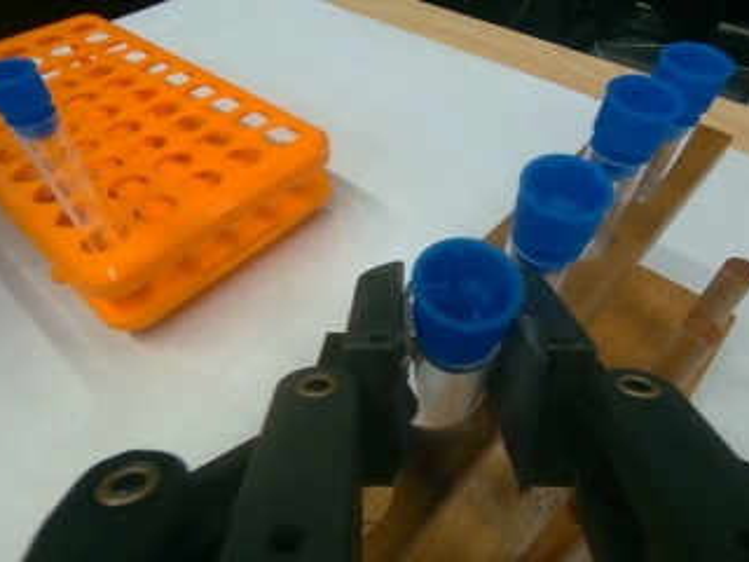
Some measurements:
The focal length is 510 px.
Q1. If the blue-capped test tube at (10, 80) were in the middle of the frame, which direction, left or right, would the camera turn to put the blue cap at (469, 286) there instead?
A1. right

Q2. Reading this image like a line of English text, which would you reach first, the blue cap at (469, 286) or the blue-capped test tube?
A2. the blue-capped test tube

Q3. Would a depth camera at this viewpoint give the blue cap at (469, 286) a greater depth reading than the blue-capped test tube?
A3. no

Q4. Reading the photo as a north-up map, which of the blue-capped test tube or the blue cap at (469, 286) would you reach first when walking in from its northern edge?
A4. the blue-capped test tube

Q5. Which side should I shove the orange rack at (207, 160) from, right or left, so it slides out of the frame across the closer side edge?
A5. right

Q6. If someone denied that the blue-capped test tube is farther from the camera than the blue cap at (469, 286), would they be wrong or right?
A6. wrong

